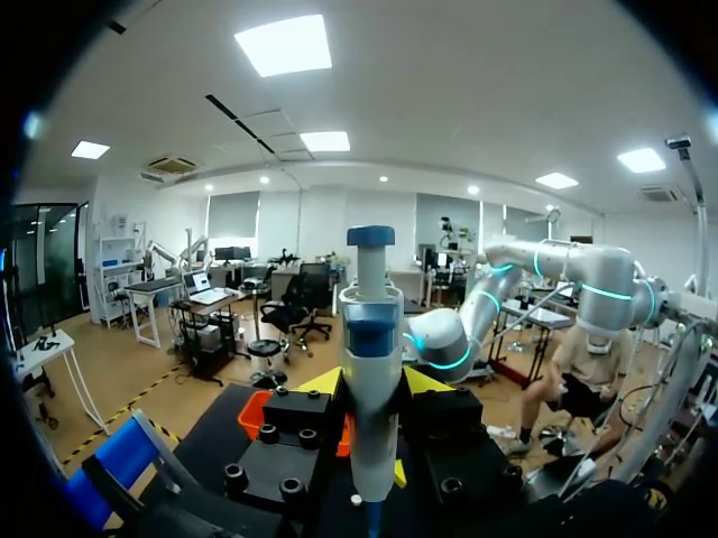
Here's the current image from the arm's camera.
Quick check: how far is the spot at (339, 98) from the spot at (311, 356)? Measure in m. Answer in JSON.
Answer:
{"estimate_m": 2.68}
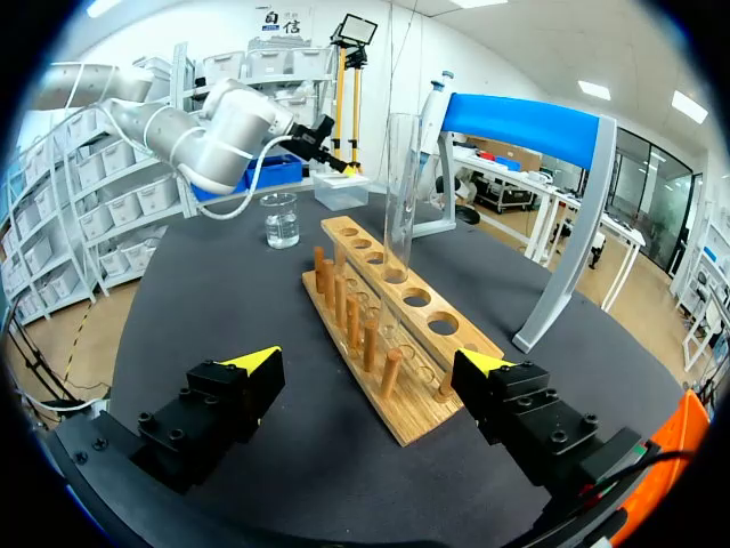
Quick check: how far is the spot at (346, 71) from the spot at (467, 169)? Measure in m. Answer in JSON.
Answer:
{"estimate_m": 2.08}
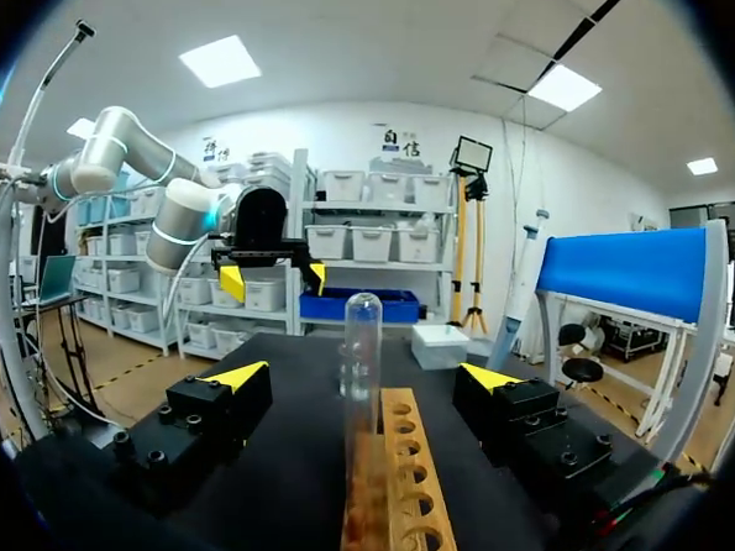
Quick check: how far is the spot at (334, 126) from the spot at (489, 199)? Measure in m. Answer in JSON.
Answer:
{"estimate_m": 1.71}
